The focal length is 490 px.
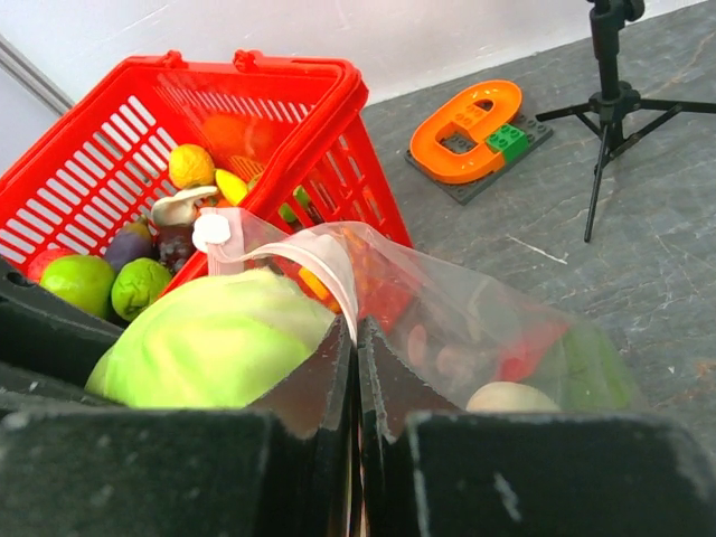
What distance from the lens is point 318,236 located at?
6.21 inches

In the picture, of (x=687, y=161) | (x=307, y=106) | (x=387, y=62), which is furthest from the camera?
(x=387, y=62)

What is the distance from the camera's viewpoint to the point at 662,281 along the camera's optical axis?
384 millimetres

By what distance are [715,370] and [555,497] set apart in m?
0.389

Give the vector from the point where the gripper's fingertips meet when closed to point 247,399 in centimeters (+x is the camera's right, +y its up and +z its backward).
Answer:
(-2.8, -1.8, 2.1)

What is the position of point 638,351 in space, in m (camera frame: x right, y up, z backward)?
(0.212, -0.063, -0.364)

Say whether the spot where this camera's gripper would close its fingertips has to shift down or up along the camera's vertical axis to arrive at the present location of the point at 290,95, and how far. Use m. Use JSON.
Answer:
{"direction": "up", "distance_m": 0.154}

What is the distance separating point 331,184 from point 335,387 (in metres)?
0.257

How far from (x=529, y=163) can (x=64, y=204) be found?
1.867 feet

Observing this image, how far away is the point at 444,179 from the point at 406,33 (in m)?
0.257

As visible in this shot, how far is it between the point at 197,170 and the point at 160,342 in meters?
0.540

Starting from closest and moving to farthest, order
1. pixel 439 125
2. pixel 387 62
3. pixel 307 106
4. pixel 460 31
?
1. pixel 307 106
2. pixel 439 125
3. pixel 460 31
4. pixel 387 62

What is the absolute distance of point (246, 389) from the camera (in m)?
0.129

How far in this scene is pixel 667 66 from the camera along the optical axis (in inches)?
20.00

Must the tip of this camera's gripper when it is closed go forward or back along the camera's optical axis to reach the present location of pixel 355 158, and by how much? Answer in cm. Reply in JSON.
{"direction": "forward", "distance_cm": 19.5}

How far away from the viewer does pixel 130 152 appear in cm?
62.4

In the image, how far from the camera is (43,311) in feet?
0.542

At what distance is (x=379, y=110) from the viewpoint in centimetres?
71.2

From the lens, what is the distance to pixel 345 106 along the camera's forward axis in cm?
30.8

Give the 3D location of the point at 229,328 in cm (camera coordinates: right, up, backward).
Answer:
(-3.7, -1.7, -13.8)

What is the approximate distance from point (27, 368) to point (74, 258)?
403 mm

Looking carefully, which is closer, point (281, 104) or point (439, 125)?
point (281, 104)

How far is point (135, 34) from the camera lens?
743 millimetres

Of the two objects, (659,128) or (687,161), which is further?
(659,128)

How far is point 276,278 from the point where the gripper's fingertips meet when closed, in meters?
0.033

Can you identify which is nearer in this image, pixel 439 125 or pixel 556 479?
pixel 556 479

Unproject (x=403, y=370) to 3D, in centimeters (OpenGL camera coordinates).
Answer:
(0.9, -2.1, -9.8)
